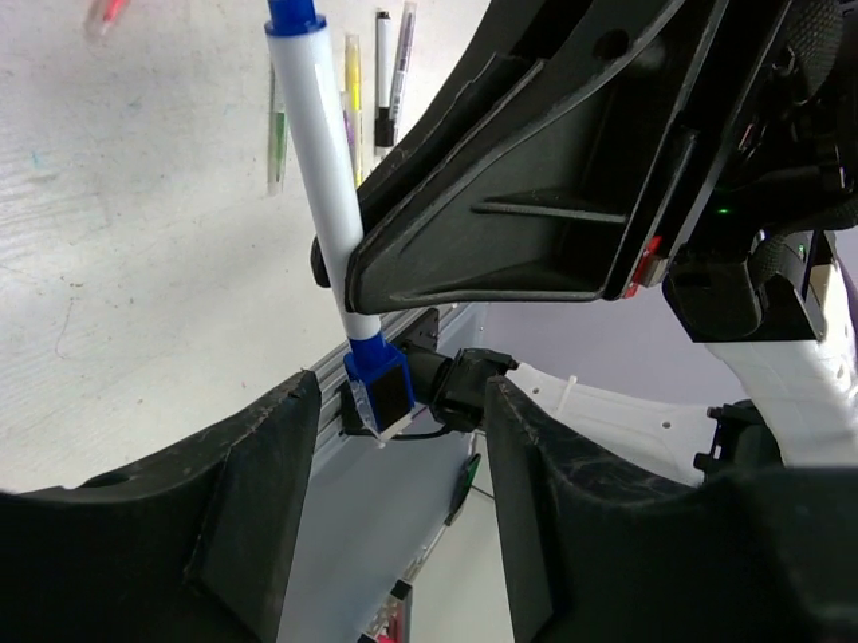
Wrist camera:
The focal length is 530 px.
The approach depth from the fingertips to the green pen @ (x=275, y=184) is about 23 centimetres.
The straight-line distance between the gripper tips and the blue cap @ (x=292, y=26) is 10 centimetres.
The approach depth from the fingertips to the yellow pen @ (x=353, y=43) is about 34 centimetres.
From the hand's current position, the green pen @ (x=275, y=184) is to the left.
